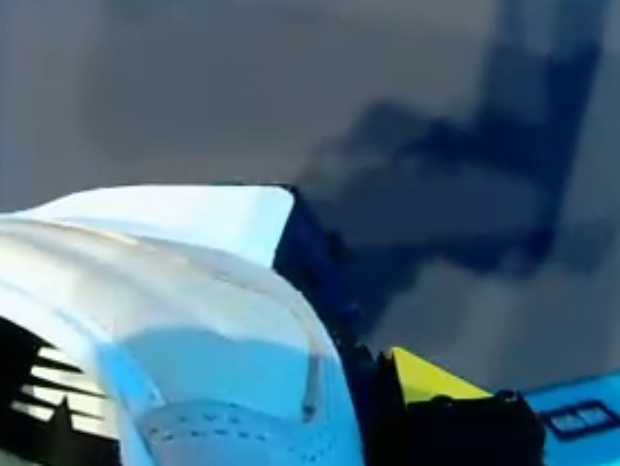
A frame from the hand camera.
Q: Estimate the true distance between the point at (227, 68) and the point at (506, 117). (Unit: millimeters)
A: 240 millimeters
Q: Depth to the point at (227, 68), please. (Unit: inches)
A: 15.0 inches
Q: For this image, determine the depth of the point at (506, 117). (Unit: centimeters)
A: 35.9 centimeters
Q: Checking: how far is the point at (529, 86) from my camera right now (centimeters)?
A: 35.6 centimeters
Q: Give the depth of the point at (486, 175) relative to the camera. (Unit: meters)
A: 0.363 meters
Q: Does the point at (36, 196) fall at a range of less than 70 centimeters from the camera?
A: Yes
